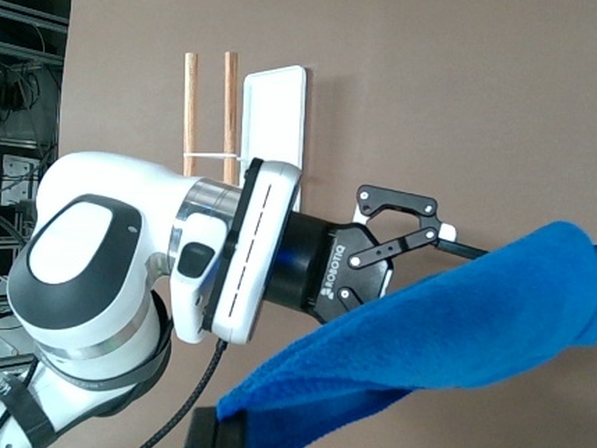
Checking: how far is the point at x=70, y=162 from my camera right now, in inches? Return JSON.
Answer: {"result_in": 16}
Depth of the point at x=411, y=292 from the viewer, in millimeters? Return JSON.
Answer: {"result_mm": 196}
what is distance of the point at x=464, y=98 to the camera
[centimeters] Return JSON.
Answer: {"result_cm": 58}
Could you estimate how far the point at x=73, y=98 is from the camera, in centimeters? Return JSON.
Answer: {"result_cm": 114}
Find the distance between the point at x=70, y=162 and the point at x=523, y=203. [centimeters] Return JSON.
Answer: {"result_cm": 41}
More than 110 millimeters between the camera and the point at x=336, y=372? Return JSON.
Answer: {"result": true}
